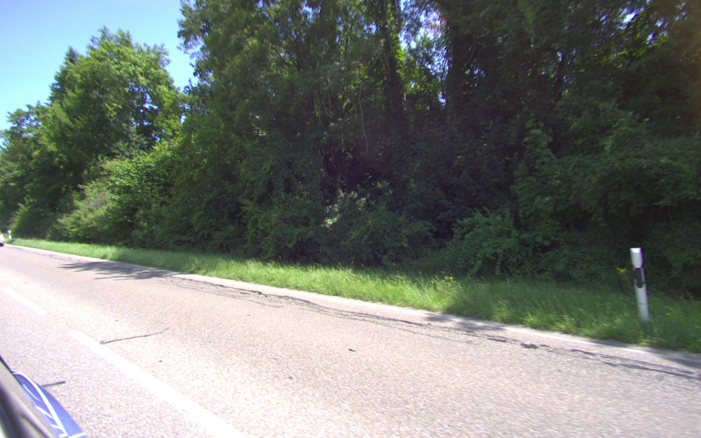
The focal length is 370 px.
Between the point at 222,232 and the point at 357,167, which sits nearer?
the point at 222,232

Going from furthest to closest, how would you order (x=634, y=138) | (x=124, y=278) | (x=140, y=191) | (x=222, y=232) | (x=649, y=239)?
(x=140, y=191) → (x=222, y=232) → (x=124, y=278) → (x=649, y=239) → (x=634, y=138)

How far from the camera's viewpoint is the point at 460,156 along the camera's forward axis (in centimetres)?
1178

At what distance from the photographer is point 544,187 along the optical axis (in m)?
10.5

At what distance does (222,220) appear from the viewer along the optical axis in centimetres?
1816

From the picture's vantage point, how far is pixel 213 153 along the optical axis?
16679mm

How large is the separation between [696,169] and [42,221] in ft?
189

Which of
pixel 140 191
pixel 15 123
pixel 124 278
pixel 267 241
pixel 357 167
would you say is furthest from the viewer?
pixel 15 123

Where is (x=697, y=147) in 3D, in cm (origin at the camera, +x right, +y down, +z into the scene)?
(609, -123, 667)

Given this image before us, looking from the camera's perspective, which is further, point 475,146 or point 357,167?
point 357,167

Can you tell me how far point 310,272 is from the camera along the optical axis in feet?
32.2

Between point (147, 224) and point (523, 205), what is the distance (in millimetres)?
20922

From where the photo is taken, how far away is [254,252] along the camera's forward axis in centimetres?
1547

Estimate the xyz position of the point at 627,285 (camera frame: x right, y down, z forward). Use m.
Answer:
(5.64, 1.31, 7.73)

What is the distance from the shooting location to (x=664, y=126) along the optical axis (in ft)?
27.0

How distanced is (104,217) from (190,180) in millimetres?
8245

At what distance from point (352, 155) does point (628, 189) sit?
16272 millimetres

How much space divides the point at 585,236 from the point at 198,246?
16548mm

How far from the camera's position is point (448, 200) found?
455 inches

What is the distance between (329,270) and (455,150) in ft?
18.8

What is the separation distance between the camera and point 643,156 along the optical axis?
7.16m

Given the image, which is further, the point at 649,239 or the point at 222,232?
the point at 222,232

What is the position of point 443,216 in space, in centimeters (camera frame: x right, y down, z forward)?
(322, -9, 1299)
